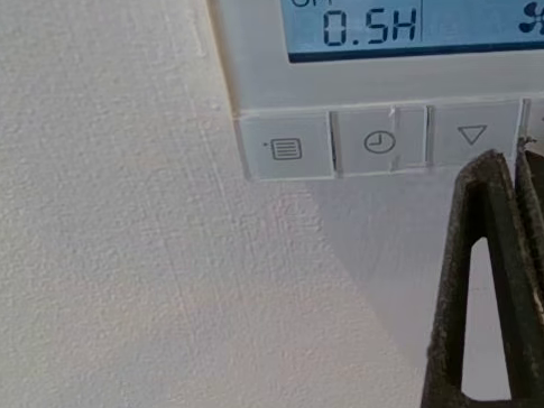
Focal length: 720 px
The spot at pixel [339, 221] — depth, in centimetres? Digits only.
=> 15.8
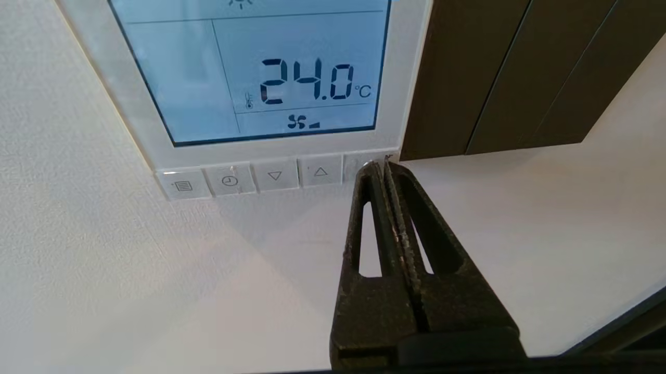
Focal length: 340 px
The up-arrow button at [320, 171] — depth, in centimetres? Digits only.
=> 11.5
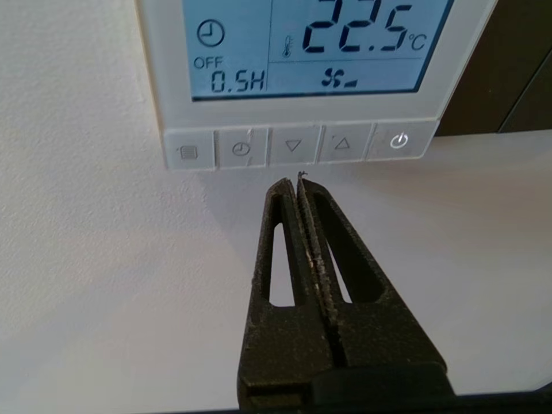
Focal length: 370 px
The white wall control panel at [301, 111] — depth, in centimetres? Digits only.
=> 9.9
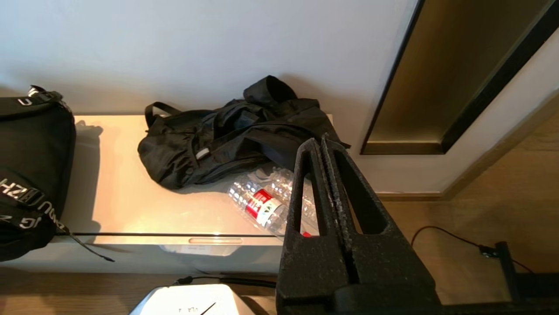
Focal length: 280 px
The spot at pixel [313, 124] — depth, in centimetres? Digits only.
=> 60.9
